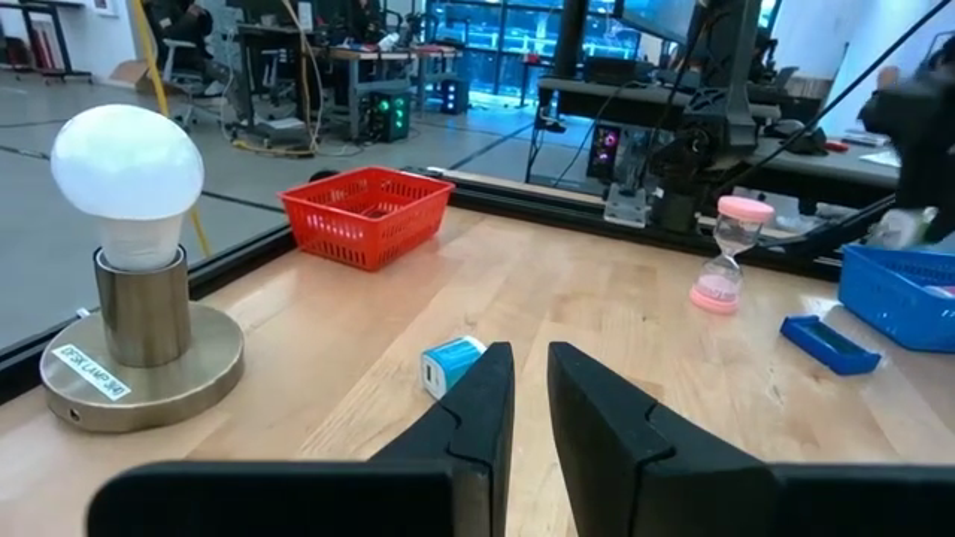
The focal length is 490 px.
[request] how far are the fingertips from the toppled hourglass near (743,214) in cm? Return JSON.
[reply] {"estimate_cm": 36.8}
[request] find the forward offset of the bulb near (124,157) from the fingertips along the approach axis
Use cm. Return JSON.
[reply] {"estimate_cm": 11.5}
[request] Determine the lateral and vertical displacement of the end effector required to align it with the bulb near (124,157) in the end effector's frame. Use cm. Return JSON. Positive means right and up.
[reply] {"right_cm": -16.5, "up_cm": 3.2}
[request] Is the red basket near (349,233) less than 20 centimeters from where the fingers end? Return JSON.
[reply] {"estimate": false}
